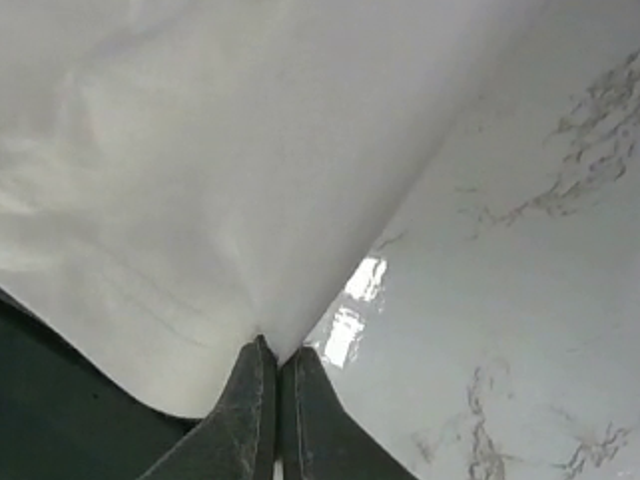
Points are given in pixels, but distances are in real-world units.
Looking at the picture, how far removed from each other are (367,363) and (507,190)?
0.253ft

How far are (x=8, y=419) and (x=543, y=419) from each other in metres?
0.237

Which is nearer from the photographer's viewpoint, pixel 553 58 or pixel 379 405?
pixel 553 58

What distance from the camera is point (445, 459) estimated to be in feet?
0.868

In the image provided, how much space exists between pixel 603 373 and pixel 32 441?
0.245 meters

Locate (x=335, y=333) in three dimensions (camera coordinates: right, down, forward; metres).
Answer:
(0.005, 0.033, 0.276)

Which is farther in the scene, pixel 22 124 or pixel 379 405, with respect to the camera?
pixel 379 405

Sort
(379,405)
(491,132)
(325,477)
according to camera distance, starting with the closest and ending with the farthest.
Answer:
1. (325,477)
2. (491,132)
3. (379,405)

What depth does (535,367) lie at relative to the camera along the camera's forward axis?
0.247 m

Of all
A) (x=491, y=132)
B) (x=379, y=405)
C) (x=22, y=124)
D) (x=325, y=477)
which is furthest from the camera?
(x=379, y=405)

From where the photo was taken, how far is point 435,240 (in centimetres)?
25.5

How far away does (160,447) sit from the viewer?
314mm

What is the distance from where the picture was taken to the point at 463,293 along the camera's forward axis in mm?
253

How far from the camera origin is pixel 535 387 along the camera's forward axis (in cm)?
24.8

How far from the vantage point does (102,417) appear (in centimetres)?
32.5

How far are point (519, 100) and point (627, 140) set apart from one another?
0.108ft

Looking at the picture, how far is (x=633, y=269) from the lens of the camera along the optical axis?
0.230 m

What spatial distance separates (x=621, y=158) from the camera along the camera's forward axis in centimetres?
22.8

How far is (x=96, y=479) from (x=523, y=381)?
7.47 inches

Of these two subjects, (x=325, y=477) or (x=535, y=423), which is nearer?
(x=325, y=477)

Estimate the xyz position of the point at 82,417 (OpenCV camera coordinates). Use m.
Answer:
(-0.102, 0.076, 0.330)

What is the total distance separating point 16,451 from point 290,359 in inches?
10.45

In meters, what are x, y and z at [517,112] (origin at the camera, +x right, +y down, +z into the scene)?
(0.059, -0.038, 0.238)
